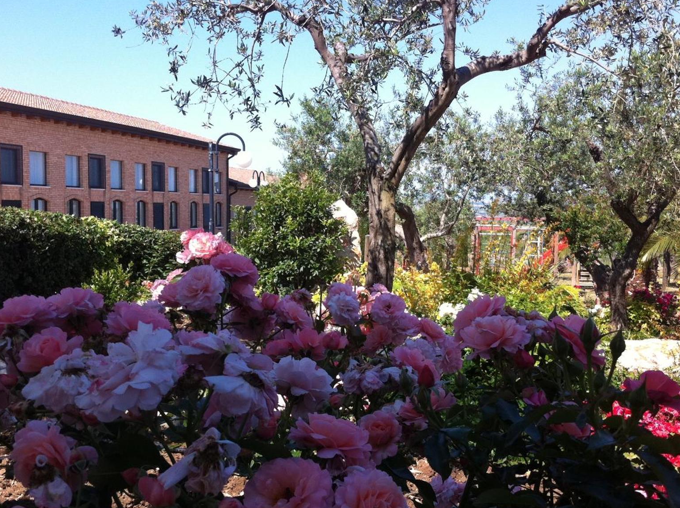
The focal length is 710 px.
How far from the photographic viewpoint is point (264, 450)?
3.48ft

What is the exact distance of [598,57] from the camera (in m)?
7.70

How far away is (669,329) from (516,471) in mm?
10056

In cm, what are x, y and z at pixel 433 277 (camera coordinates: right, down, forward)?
(146, 37, 1113)

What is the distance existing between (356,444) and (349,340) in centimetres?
72

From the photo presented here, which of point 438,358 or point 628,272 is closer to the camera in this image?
point 438,358

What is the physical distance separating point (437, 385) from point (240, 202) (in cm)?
3612

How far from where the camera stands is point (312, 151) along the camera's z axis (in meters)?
21.7

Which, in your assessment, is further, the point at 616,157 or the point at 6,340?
the point at 616,157

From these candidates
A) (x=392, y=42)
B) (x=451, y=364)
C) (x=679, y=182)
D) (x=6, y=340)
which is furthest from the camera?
(x=679, y=182)

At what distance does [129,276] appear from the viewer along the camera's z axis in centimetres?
1245

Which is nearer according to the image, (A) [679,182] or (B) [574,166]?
(A) [679,182]

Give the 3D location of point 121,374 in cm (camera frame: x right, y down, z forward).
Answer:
(-32, 18, 103)

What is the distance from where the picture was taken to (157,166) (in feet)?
99.3

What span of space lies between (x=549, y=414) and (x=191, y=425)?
27.0 inches

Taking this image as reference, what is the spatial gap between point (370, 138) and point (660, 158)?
3626mm

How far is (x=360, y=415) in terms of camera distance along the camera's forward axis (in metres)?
1.63

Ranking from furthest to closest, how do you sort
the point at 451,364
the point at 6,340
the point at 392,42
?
the point at 392,42
the point at 451,364
the point at 6,340

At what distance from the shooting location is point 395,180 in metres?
8.20

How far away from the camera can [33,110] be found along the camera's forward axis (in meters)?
22.6

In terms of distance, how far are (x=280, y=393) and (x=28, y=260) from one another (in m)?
11.7

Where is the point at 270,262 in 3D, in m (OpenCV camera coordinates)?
(-0.94, 0.11, 9.62)

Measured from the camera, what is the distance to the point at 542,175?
1226 centimetres
